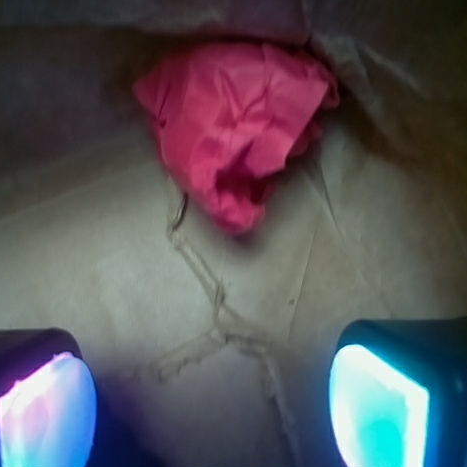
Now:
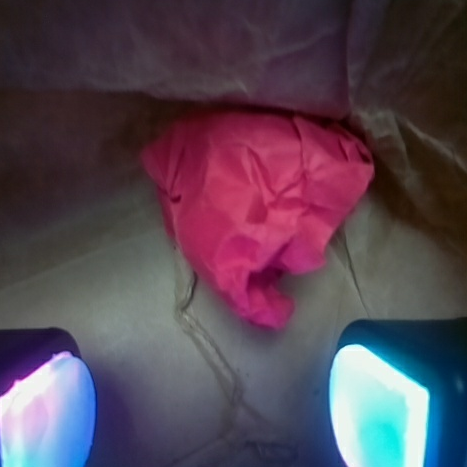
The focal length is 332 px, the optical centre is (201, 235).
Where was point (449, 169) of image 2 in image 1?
[405, 92]
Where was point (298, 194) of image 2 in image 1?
[262, 108]
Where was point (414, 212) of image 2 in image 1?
[384, 142]
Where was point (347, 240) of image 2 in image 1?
[323, 172]
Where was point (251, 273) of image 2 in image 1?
[218, 171]
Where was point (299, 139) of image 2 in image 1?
[263, 60]
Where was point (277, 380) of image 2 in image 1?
[256, 291]
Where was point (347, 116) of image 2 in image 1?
[309, 41]
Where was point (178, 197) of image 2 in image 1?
[165, 121]
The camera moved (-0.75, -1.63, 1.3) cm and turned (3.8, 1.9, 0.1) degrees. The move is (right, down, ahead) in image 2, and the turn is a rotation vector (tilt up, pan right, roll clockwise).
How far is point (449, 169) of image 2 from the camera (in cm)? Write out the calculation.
Same point in image 1: (405, 92)
Lens distortion: too large to triangulate
Depth ≈ 7.3 cm
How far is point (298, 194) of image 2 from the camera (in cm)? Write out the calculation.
Same point in image 1: (262, 108)
Lens distortion: small
With the camera's turn undone = (262, 108) rotated by (-3.8, -1.9, -0.1) degrees = (249, 133)
Parallax in y = 133 − 194 = -61 px
Pixels from centre = 133 − 235 = -102 px
Depth = (focal length × move down − pixels from centre × move ahead) / parallax = (332 × (-1.63) − (-102) × 1.3) / (-61) = (-541.16 − (-132.6)) / (-61) = -408.56 / (-61) = 6.7 cm
